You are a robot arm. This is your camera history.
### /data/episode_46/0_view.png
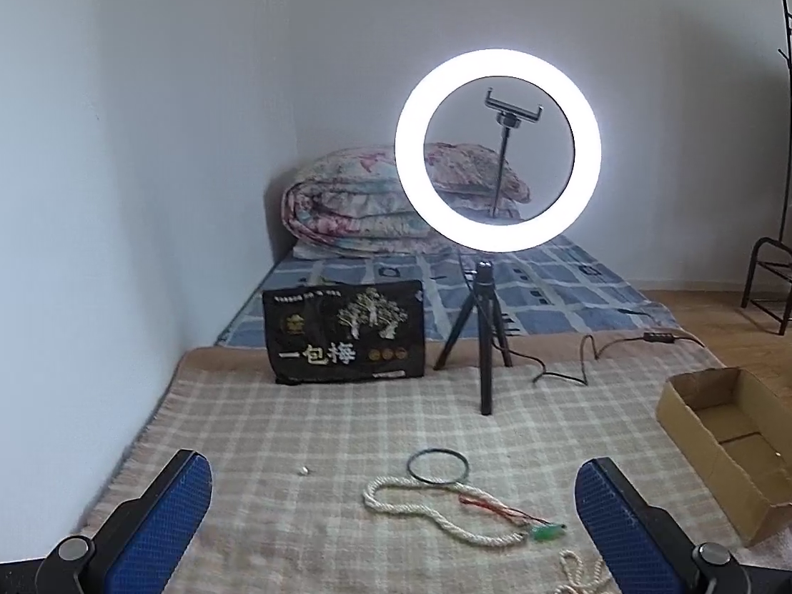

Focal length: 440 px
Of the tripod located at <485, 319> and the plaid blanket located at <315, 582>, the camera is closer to the plaid blanket.
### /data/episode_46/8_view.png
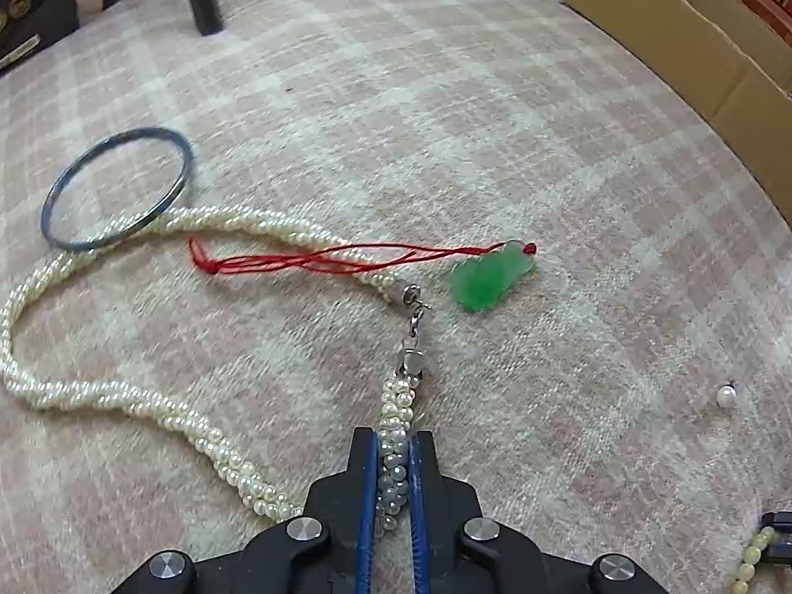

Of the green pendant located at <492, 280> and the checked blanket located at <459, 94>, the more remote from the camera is the checked blanket.
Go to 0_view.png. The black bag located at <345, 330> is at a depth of 25 inches.
